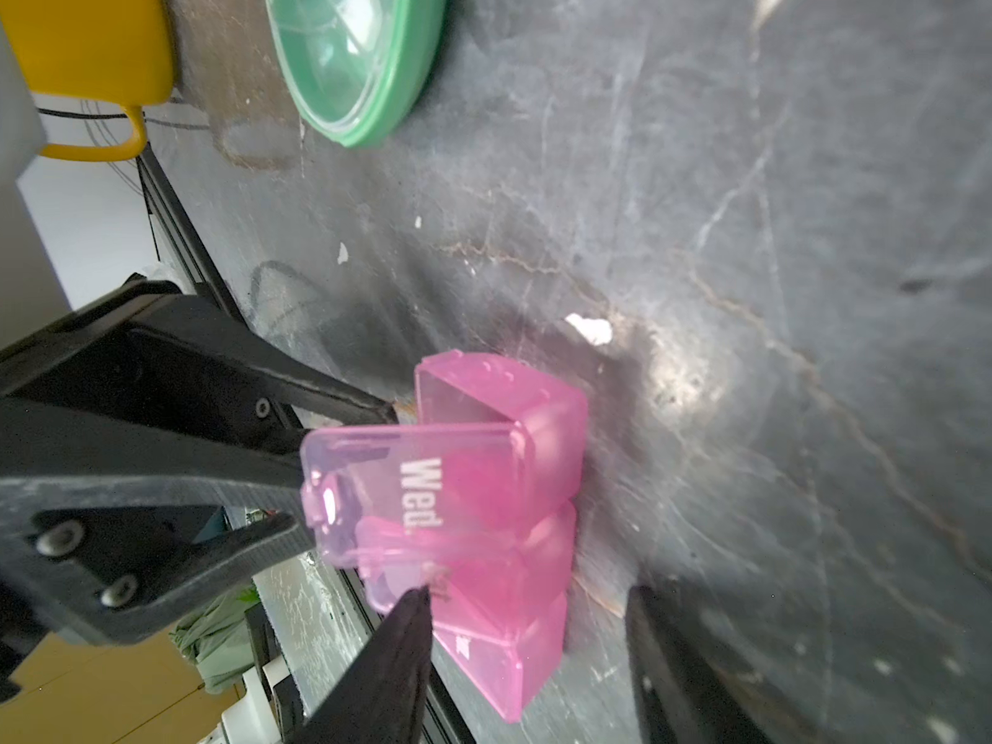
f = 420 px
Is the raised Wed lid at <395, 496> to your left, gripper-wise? yes
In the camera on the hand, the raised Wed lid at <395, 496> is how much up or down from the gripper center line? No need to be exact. Target offset 3 centimeters up.
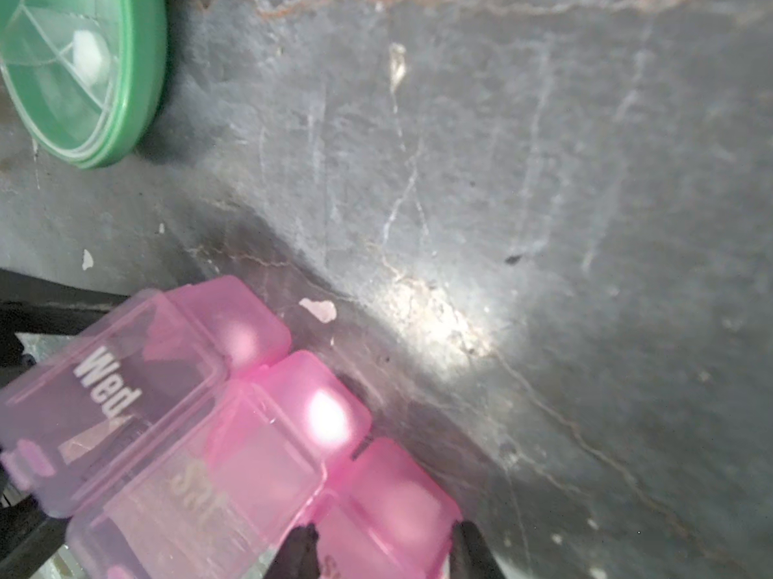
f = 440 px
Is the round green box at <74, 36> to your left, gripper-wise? yes
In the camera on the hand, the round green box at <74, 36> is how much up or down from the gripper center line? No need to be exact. Target offset 9 centimeters up.
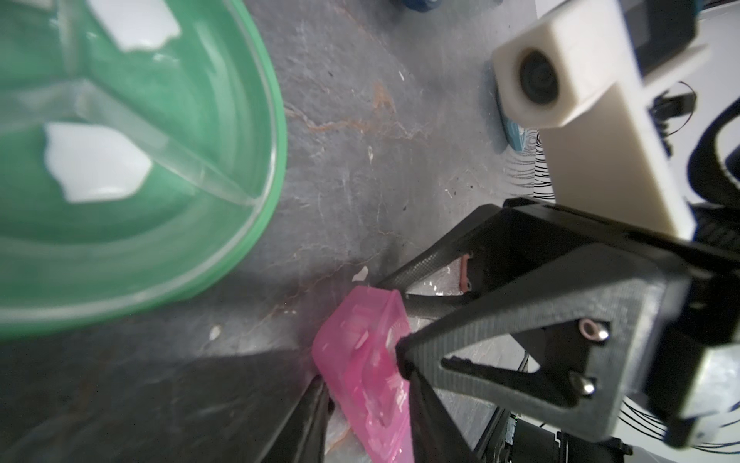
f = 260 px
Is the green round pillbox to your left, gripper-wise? yes
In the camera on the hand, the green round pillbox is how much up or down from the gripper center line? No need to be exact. Target offset 8 centimeters up.
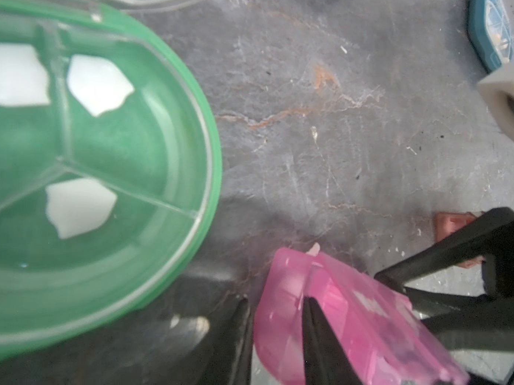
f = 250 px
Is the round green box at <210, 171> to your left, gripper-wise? yes
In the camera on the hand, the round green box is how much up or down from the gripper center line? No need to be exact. Target offset 5 centimeters up.
